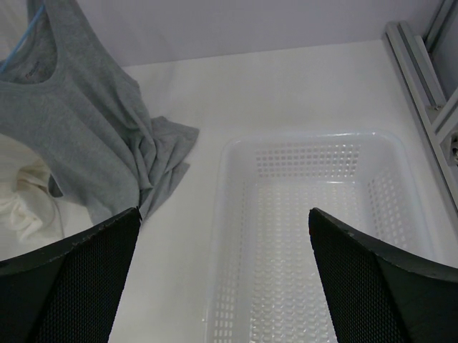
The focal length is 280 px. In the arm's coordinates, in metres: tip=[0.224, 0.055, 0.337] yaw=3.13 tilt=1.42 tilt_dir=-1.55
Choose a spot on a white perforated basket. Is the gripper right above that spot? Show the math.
White perforated basket: at (266, 296)
Spot straight below the gripper: (266, 296)
Offset right in the picture ≈ 0.000 m
Offset up in the picture ≈ 0.000 m
Picture right, in the arm's axes = (cos(yaw), sin(yaw)) = (cos(3.13), sin(3.13)) = (-1.000, 0.012)
Picture up, in the arm's axes = (-sin(yaw), cos(yaw)) = (-0.012, -1.000)
Move = offset right * picture right + offset up * picture up = 0.000 * (-1.000, 0.012) + 0.000 * (-0.012, -1.000) = (0.000, 0.000) m
Target = tip + move = (0.224, 0.055) + (0.000, 0.000) = (0.224, 0.055) m
Length of the move = sqrt(0.000^2 + 0.000^2) = 0.000 m
Lined up (within 0.02 m)? 0.000 < 0.02, so yes
